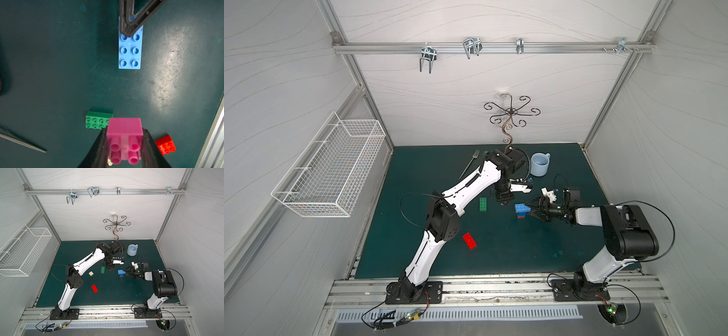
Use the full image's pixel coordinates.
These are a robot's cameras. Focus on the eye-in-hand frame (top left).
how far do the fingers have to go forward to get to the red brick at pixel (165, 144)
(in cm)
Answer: ~9.0 cm
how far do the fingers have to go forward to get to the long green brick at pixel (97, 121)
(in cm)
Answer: ~9.9 cm
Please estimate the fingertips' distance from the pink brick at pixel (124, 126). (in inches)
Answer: ~0.6 in
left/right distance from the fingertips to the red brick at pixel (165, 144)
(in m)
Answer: Right: 0.106 m
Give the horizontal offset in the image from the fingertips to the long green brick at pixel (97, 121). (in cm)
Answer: Left: 6.9 cm
